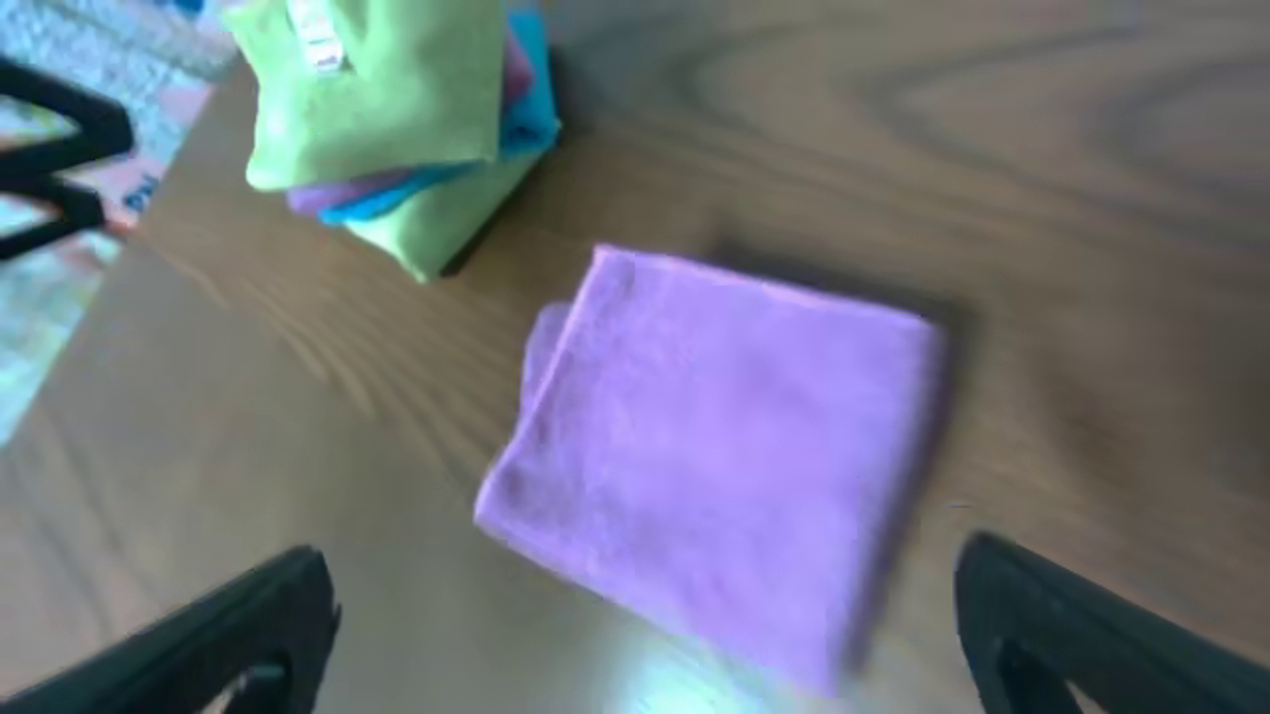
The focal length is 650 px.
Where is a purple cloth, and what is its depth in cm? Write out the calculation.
Location: (695, 484)
Opposite edges: (524, 390), (893, 511)
Size in pixels = sqrt((893 - 524)^2 + (511 - 390)^2) = 388 px
Actual size ≈ 15.2 cm
Distance = focal length * actual size / size in pixels = 650 * 15.2 / 388 = 25.5 cm
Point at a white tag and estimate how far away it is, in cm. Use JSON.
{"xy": [324, 66], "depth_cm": 35.1}
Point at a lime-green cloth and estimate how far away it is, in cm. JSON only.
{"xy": [393, 112], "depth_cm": 33.1}
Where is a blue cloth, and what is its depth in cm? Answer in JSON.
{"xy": [530, 125], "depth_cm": 36.1}
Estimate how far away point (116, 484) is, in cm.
52.0
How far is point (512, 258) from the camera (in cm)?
36.9
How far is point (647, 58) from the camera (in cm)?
36.7
